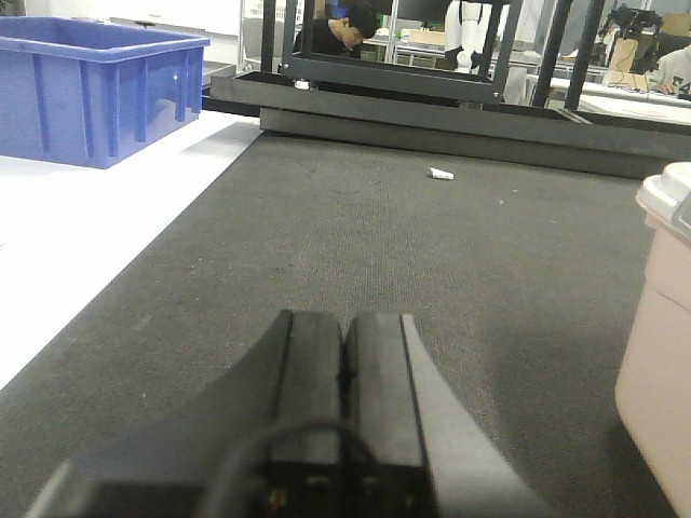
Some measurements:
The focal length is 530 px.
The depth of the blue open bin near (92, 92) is 27.5 in.
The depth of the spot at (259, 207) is 24.6 in.
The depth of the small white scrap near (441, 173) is 32.4 in.
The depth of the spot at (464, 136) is 36.7 in.
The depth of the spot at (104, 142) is 29.2 in.
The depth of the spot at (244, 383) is 3.3 in.
